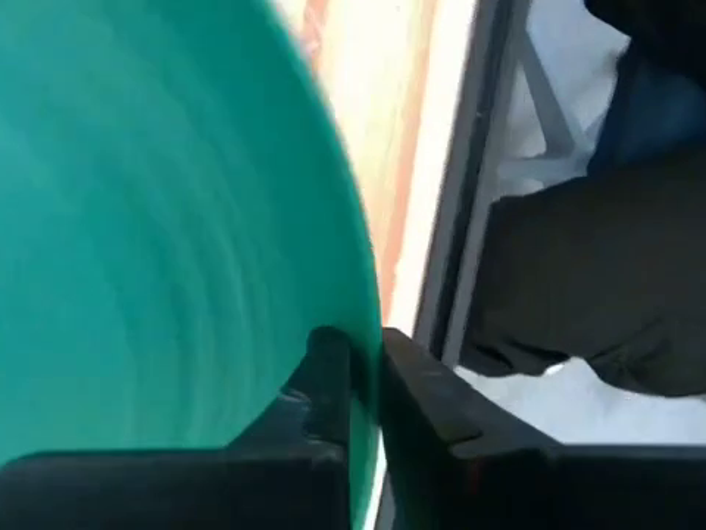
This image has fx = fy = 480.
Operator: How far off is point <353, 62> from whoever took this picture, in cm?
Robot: 14.1 centimetres.
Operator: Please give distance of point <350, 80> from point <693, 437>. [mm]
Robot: 1665 millimetres.
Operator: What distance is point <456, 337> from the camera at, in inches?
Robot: 6.8 inches.
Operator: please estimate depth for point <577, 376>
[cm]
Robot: 121.7 centimetres.
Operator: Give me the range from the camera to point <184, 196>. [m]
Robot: 0.123 metres.
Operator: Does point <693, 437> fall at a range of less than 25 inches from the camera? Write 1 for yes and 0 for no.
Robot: 0
